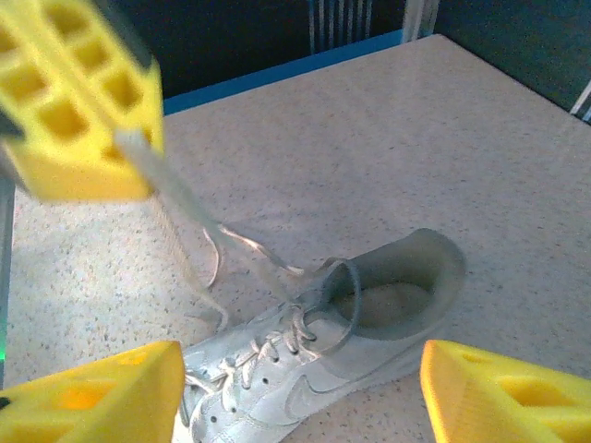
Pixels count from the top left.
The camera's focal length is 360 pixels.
Fingertips to the shoe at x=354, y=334: how far?
=> My estimate: 12.5 cm.
